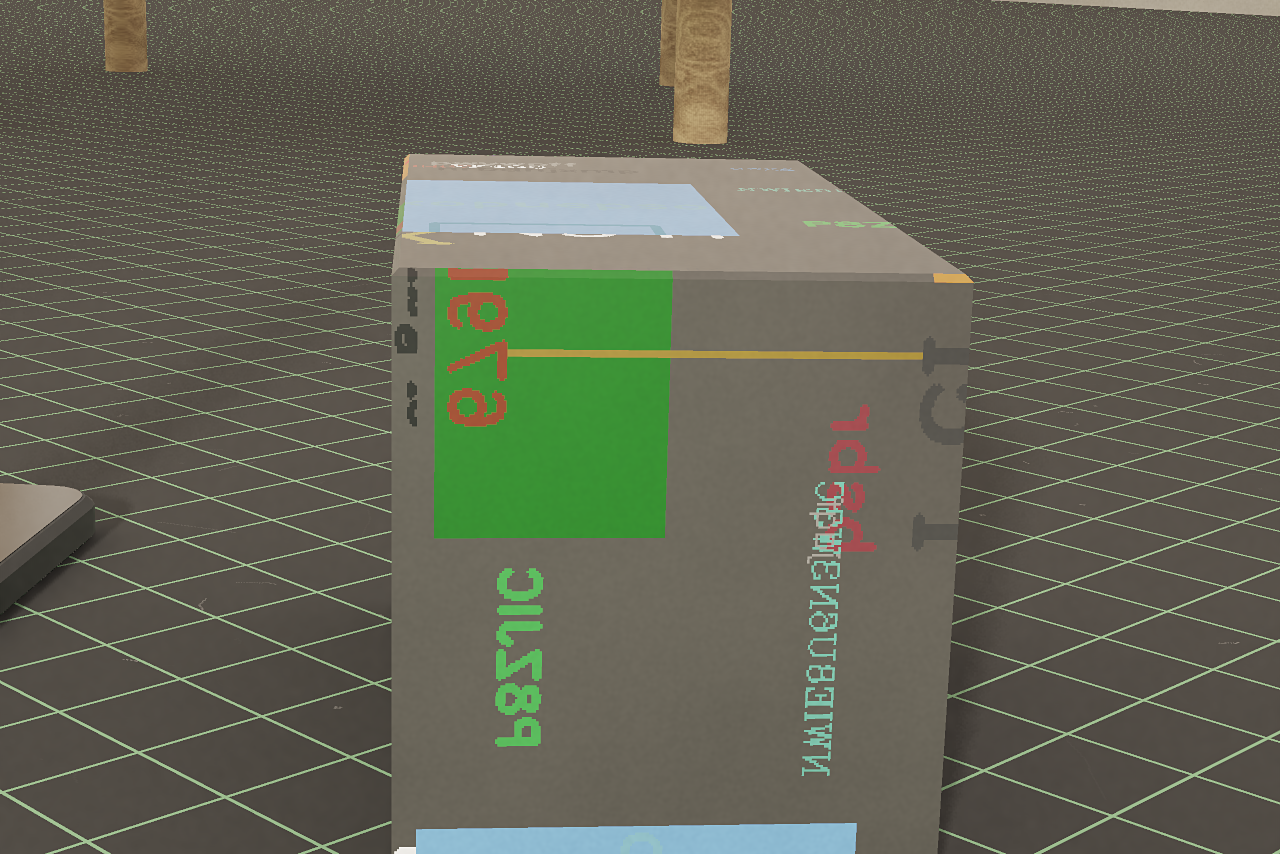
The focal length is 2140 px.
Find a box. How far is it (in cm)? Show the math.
Position in the image: (668, 510)
Opposite edges: (391, 504), (959, 504)
Span in pixels = 959 - 391 = 568 px
True span: about 6.3 cm
Depth = focal length * true span / span in pixels = 2140 * 6.3 / 568 = 23.7 cm
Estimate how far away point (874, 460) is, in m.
0.238
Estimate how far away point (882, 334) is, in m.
0.235
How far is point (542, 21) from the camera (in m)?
2.308
